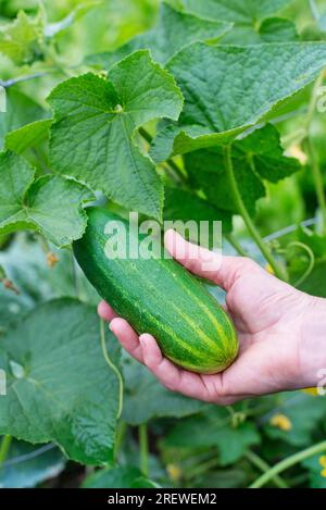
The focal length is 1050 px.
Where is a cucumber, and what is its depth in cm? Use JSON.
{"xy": [159, 301], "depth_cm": 69.9}
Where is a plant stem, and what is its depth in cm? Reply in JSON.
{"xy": [248, 219], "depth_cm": 78.3}
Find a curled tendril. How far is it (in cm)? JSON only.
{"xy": [310, 260], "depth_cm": 84.1}
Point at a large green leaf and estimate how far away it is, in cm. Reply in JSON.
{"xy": [114, 129], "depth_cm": 70.8}
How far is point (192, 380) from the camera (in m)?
0.74
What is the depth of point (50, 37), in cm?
82.4
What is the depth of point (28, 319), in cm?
85.4
